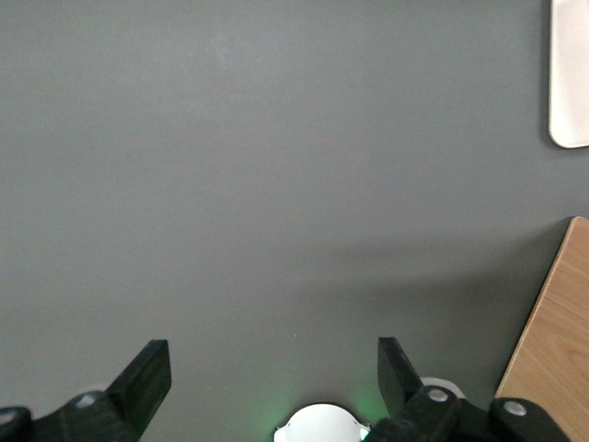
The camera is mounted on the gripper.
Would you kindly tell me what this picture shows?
It shows a plain grey surface with a wood-grained item and a pale item partly in view on the right, and two black gripper fingers with a white part between them at the bottom.
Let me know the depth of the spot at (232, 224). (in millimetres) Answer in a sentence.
From the lens, the spot at (232, 224) is about 599 mm away.
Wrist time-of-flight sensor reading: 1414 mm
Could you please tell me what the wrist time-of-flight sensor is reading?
The wrist time-of-flight sensor is reading 1414 mm.
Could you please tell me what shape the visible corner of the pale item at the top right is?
Its visible corner is rounded.
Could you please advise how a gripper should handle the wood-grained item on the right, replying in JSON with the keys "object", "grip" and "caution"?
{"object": "wood-grained item on the right", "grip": "close the fingers on an exposed edge once the whole item is in view", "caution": "move slowly and avoid scraping the surface"}
